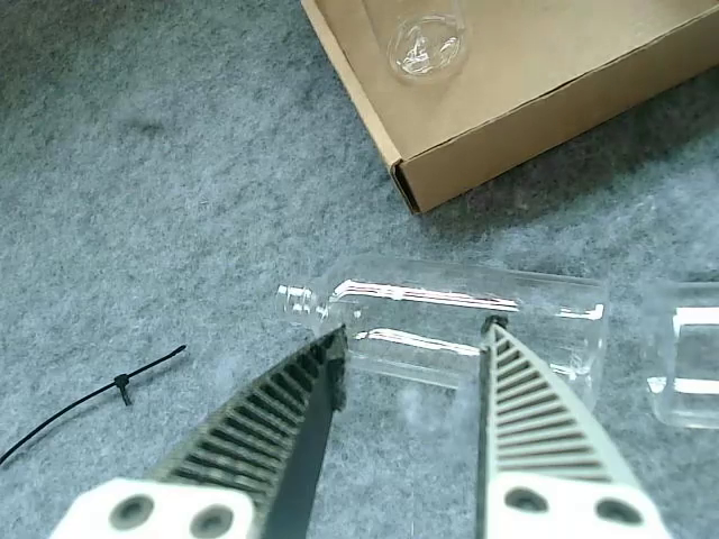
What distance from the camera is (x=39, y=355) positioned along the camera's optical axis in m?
0.250

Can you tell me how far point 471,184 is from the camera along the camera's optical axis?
7.88 inches

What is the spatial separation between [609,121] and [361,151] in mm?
101

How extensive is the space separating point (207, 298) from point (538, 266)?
0.468ft

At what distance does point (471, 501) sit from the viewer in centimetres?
17.2

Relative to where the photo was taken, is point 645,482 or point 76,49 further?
point 76,49

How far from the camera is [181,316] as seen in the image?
23.2cm

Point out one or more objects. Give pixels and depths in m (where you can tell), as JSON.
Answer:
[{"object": "cardboard box", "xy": [528, 101], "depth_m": 0.163}, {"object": "clear capless bottle", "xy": [449, 323]}]

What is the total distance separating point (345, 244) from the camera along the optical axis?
0.711ft

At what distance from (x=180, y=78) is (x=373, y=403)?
208 millimetres

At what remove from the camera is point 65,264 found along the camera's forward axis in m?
0.264

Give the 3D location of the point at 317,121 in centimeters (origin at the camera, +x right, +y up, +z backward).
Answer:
(-2.0, 7.0, -24.1)

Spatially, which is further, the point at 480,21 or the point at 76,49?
the point at 76,49

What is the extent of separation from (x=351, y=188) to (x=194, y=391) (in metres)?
0.111

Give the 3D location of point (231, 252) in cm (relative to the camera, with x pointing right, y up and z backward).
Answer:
(-5.9, 0.8, -23.4)

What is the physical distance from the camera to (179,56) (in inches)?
11.29

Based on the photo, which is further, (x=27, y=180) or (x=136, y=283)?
(x=27, y=180)

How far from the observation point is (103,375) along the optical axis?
23.5cm
